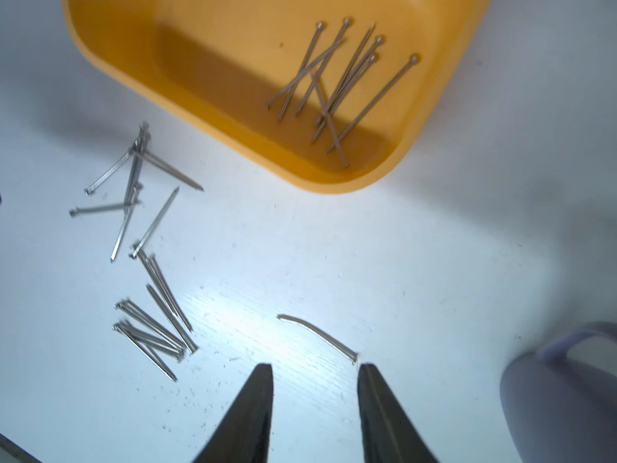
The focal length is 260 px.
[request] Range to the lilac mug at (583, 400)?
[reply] 14.0 centimeters
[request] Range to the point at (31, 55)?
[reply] 25.4 centimeters
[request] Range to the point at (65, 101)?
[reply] 25.0 centimeters
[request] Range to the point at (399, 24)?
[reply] 18.9 centimeters
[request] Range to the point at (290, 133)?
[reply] 21.0 centimeters
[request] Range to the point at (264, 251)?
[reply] 22.4 centimeters
